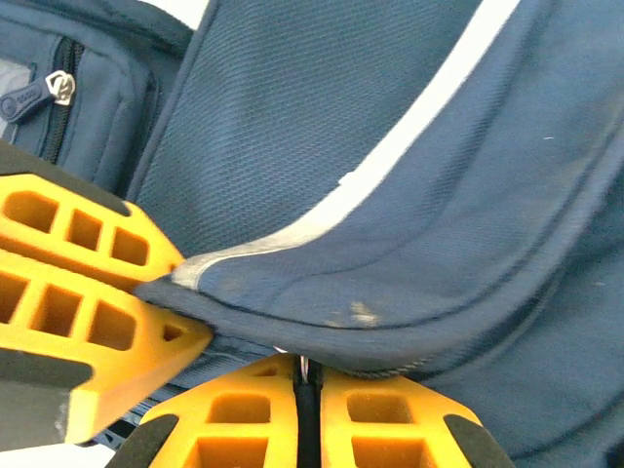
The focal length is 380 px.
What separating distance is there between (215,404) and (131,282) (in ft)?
0.13

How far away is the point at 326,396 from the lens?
0.228 ft

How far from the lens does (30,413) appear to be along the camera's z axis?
0.07m

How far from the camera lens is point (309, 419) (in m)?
0.07

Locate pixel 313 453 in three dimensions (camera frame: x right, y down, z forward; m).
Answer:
(0.000, 0.041, 0.070)

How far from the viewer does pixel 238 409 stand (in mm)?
73

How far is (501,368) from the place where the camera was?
0.348 feet

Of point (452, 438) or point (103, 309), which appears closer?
point (452, 438)

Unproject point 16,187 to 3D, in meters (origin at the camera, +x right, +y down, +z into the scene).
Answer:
(-0.064, -0.010, 0.080)

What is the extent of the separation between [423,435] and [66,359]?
0.219 ft

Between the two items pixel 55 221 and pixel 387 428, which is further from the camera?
pixel 55 221

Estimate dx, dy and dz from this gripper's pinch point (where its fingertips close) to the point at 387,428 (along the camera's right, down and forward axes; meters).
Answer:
(0.011, -0.005, -0.034)

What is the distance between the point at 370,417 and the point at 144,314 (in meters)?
0.06

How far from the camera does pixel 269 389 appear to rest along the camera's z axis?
0.237 feet

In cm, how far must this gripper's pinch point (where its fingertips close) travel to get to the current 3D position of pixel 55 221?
7.1

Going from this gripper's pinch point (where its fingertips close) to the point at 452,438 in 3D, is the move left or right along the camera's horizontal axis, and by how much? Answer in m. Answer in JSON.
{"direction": "right", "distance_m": 0.020}

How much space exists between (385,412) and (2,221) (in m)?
0.09

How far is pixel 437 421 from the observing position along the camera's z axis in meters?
0.06

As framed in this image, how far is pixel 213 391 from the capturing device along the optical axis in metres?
0.07

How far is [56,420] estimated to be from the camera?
7.7 cm

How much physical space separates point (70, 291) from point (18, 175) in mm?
29

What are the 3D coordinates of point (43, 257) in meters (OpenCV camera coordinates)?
(-0.058, 0.005, 0.080)

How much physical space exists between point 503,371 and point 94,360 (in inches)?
4.06
